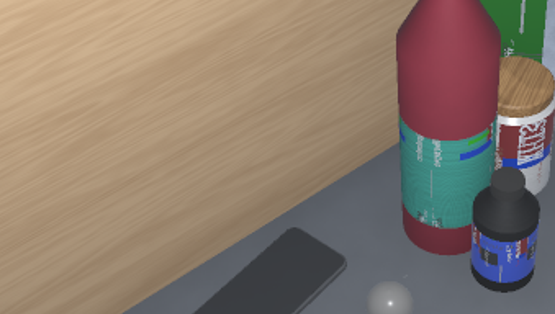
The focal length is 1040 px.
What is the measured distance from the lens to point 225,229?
1015 millimetres

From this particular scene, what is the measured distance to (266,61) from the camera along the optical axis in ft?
3.02

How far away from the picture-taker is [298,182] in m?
1.04

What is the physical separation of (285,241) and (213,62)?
0.22 m

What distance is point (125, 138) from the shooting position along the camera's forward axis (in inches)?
34.30

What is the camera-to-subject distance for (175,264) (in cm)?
99.9

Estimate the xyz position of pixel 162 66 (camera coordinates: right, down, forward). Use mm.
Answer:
(-92, -73, 852)

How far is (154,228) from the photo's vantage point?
3.129ft

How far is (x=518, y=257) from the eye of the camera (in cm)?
92.2

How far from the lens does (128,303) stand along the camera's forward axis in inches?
38.97

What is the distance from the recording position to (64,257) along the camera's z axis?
90.7cm

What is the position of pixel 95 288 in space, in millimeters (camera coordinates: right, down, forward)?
(-160, 117, 952)

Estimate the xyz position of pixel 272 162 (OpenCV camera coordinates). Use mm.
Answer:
(-4, 5, 1002)
